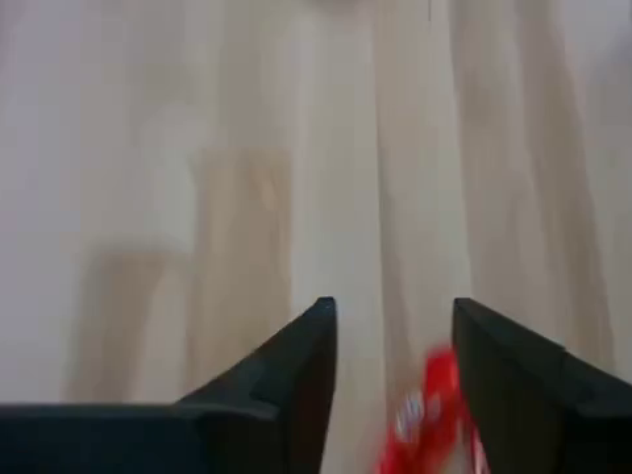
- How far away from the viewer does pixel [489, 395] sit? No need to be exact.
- about 8 cm
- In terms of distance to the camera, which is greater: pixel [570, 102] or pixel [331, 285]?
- pixel [570, 102]
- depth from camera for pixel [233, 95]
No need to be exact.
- about 22 cm
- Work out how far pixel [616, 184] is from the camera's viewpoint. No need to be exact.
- about 23 cm
